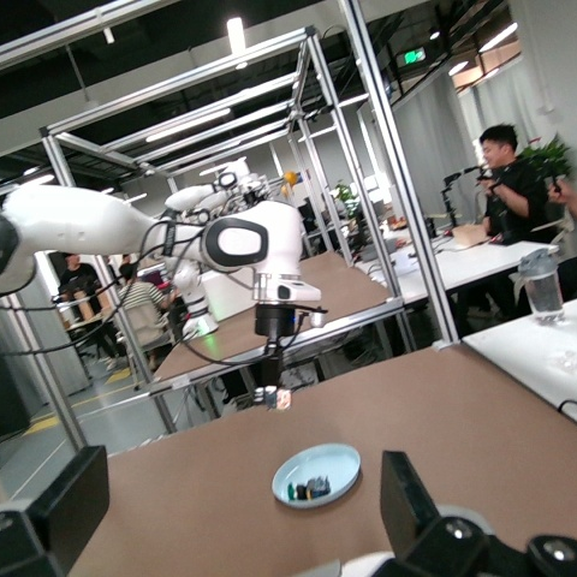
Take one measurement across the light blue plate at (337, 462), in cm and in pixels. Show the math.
Actual size ~ 18.5 cm
Opposite edges: (273, 493), (359, 459)
Size in pixels = sqrt((359 - 273)**2 + (493 - 459)**2) = 92 px
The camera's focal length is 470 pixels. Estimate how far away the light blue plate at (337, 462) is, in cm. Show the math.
Depth = focal length * actual size / size in pixels = 470 * 18.5 / 92 = 94.5 cm
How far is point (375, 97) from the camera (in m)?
1.256
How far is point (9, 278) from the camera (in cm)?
65.6
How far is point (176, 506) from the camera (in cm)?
101.8
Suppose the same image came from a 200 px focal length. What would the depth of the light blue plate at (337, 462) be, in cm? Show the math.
Depth = focal length * actual size / size in pixels = 200 * 18.5 / 92 = 40.2 cm
